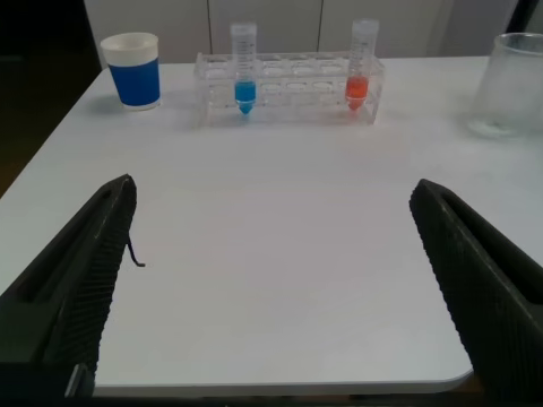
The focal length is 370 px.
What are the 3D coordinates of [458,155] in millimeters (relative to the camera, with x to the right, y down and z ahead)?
(220, -57, 452)

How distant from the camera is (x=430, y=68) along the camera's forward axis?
2.169 feet

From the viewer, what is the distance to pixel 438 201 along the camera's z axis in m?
0.106

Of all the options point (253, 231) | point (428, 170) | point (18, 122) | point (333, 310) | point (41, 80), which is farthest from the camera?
point (41, 80)

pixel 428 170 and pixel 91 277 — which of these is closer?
pixel 91 277

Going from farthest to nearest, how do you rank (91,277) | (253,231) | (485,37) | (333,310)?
(485,37)
(253,231)
(333,310)
(91,277)

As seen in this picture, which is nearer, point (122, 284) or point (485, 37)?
point (122, 284)

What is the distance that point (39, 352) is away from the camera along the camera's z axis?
0.193ft

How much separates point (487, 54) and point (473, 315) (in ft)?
4.804

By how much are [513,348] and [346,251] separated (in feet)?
0.837

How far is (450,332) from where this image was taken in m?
0.276

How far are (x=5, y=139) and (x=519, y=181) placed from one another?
7.415 ft

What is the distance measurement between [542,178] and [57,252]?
1.597ft

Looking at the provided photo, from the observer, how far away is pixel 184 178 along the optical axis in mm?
403

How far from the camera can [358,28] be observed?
0.438 metres

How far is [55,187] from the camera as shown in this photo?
1.262 feet

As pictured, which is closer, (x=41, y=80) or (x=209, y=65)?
(x=209, y=65)

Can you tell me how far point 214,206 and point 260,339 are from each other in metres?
0.149

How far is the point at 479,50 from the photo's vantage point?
1.286 m

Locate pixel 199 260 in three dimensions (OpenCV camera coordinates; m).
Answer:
(-0.063, 0.050, 0.315)

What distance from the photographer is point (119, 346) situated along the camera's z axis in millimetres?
253

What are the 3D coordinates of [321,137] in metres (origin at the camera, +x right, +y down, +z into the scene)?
(0.063, -0.084, 0.474)

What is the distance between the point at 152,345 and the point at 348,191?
24.4cm
